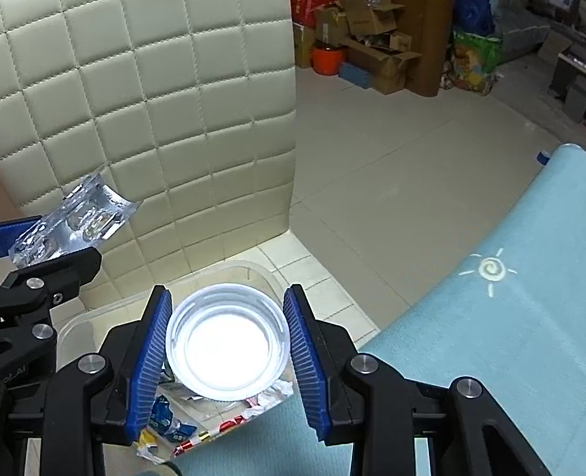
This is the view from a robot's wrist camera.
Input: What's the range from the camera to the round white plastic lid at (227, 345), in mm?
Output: Somewhere near 116 millimetres.
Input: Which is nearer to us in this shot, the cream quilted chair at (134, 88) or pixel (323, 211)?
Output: The cream quilted chair at (134, 88) sits closer.
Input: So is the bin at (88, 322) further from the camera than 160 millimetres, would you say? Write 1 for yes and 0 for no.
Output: 1
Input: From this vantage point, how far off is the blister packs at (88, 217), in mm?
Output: About 162 millimetres.
